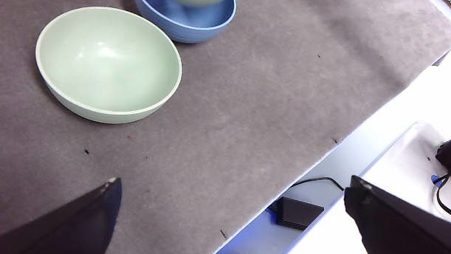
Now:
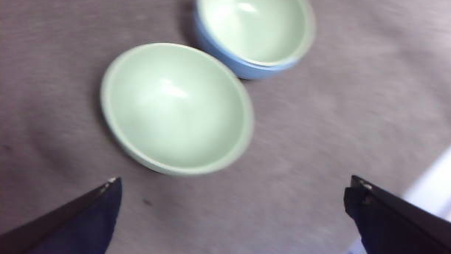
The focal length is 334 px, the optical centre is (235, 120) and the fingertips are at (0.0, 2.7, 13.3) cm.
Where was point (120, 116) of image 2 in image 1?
[56, 73]
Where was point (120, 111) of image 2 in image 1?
[56, 70]
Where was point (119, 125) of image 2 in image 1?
[54, 82]
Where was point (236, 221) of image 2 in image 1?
[175, 165]
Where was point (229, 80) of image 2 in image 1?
[163, 39]
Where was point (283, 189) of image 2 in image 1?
[222, 137]
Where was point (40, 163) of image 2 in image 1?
out of view
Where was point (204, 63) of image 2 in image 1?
[137, 23]
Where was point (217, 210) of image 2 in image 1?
[156, 156]
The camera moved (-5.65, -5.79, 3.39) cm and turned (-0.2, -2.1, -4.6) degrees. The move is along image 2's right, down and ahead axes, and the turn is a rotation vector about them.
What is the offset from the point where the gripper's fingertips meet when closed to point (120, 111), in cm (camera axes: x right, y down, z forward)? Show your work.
Match in image 1: (56, 70)
Lens distortion: small
Without the rotation = (56, 70) rotated by (0.2, 2.1, 4.6) degrees = (76, 56)
Shift in y = 56 - 111 = -55 px
Pixels from centre = 56 - 120 = -64 px
Depth = (focal length · move down - pixels from centre · move ahead) / shift = (334 · (-5.79) - (-64) · 3.39) / (-55) = (-1933.86 - (-216.96)) / (-55) = -1716.9 / (-55) = 31.2 cm
Right of the camera = (x - centre x) · depth / focal length = (120 - 235) · 31.2 / 334 = -10.7 cm
Down from the camera = (y - centre y) · depth / focal length = (111 - 120) · 31.2 / 334 = -0.8 cm
From the fingertips = (right, down, depth) - fingertips = (-10.7, -0.8, 31.2) - (0.0, 2.7, 13.3) = (-10.7, -3.5, 17.9) cm
Between the fingers? no
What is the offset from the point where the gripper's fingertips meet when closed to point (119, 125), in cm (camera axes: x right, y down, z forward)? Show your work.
Match in image 1: (54, 82)
Lens distortion: small
Without the rotation = (54, 82) rotated by (0.2, 2.1, 4.6) degrees = (73, 68)
Shift in y = 68 - 125 = -57 px
Pixels from centre = 68 - 120 = -52 px
Depth = (focal length · move down - pixels from centre · move ahead) / shift = (334 · (-5.79) - (-52) · 3.39) / (-57) = (-1933.86 - (-176.28)) / (-57) = -1757.58 / (-57) = 30.8 cm
Right of the camera = (x - centre x) · depth / focal length = (119 - 235) · 30.8 / 334 = -10.7 cm
Down from the camera = (y - centre y) · depth / focal length = (125 - 120) · 30.8 / 334 = 0.5 cm
From the fingertips = (right, down, depth) - fingertips = (-10.7, 0.5, 30.8) - (0.0, 2.7, 13.3) = (-10.7, -2.2, 17.5) cm
Between the fingers? no
